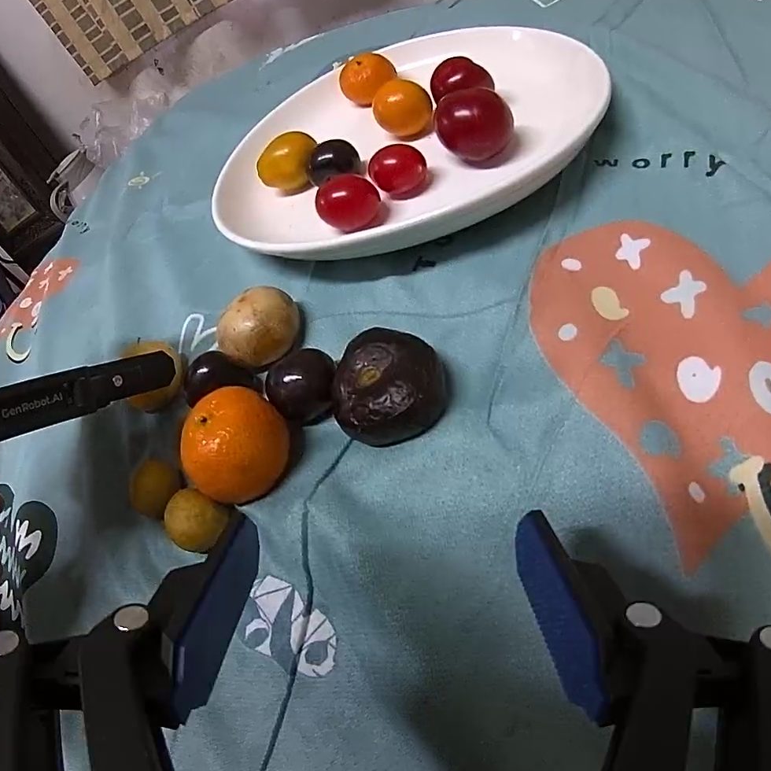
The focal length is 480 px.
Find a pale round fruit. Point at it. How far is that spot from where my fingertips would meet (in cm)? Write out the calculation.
Where the fingertips would meet: at (394, 531), depth: about 12.9 cm
Pale round fruit: at (259, 325), depth: about 21.0 cm
Forward = object depth - fingertip depth = 21.0 - 12.9 = 8.1 cm
Right of the fingertips: about -6.0 cm
Down from the fingertips: about -6.9 cm
Distance = sqrt(forward^2 + right^2 + down^2) = sqrt(8.1^2 + (-6.0)^2 + (-6.9)^2) = 12.2 cm
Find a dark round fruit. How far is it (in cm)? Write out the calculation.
Pixel: (298, 382)
Edges: (295, 422), (302, 348)
Size in the image = sqrt((302 - 295)^2 + (422 - 348)^2) = 74 px
Real size: about 3.0 cm
Distance = focal length * real size / size in the image = 480 * 3.0 / 74 = 19.5 cm
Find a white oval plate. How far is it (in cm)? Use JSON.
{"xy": [555, 87], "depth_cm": 24.0}
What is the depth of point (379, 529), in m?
0.16
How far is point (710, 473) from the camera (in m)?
0.13
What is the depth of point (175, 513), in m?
0.18
